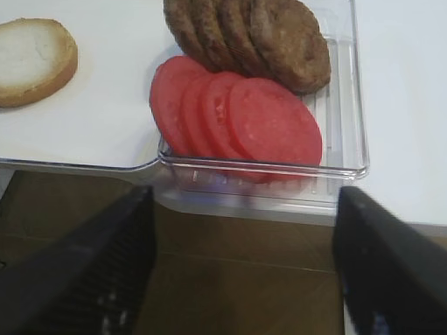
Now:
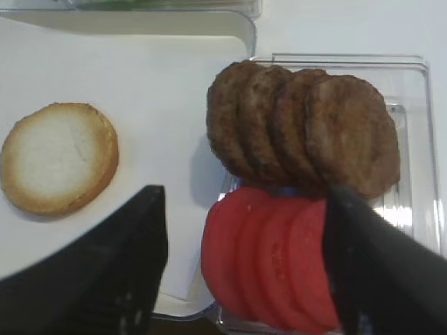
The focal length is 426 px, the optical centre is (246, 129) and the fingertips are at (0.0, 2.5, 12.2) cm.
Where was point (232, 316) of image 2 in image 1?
[175, 153]
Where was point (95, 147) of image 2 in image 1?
[56, 50]
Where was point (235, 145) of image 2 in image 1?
[188, 21]
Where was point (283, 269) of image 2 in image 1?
[225, 119]
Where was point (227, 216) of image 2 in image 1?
[174, 73]
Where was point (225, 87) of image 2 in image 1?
out of view
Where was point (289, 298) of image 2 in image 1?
[229, 139]
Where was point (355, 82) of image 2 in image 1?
[294, 0]
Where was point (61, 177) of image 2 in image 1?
[20, 71]
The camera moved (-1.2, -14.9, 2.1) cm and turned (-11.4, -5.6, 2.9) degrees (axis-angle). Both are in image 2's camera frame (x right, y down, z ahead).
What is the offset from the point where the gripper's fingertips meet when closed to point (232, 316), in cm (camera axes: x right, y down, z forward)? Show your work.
In image 1: (175, 153)
Lens distortion: small
With the camera's turn undone = (175, 153) rotated by (11.4, 5.6, -2.9) degrees = (216, 70)
Shift in y = 70 - 316 = -246 px
Pixels from centre = 70 - 129 = -59 px
Depth = (focal length × move down - pixels from centre × move ahead) / shift = (426 × (-14.9) - (-59) × 2.1) / (-246) = (-6347.4 - (-123.9)) / (-246) = -6223.5 / (-246) = 25.3 cm
Right of the camera = (x - centre x) × depth / focal length = (232 - 246) × 25.3 / 426 = -0.8 cm
Down from the camera = (y - centre y) × depth / focal length = (316 - 129) × 25.3 / 426 = 11.1 cm
From the fingertips = (right, down, depth) - fingertips = (-0.8, 11.1, 25.3) - (0.0, 2.5, 12.2) = (-0.8, 8.6, 13.1) cm
If I closed now, would that point be between the fingertips? no
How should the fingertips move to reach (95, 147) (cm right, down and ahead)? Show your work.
In image 1: (56, 50)
Lens distortion: small
With the camera's turn undone = (56, 50) rotated by (11.4, 5.6, -2.9) degrees = (89, -28)
Shift in y = -28 - 147 = -175 px
Pixels from centre = -28 - 129 = -157 px
Depth = (focal length × move down - pixels from centre × move ahead) / shift = (426 × (-14.9) - (-157) × 2.1) / (-175) = (-6347.4 - (-329.7)) / (-175) = -6017.7 / (-175) = 34.4 cm
Right of the camera = (x - centre x) × depth / focal length = (95 - 246) × 34.4 / 426 = -12.2 cm
Down from the camera = (y - centre y) × depth / focal length = (147 - 129) × 34.4 / 426 = 1.5 cm
From the fingertips = (right, down, depth) - fingertips = (-12.2, 1.5, 34.4) - (0.0, 2.5, 12.2) = (-12.2, -1.0, 22.2) cm
If I closed now, would that point be between the fingertips? no
